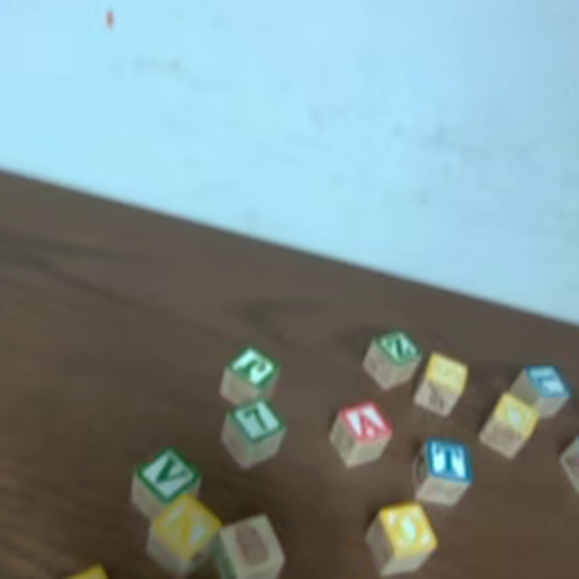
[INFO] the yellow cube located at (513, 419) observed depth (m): 0.49
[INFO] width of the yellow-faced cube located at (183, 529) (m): 0.04
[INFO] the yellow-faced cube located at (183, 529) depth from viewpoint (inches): 15
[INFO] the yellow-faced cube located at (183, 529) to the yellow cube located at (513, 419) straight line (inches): 10
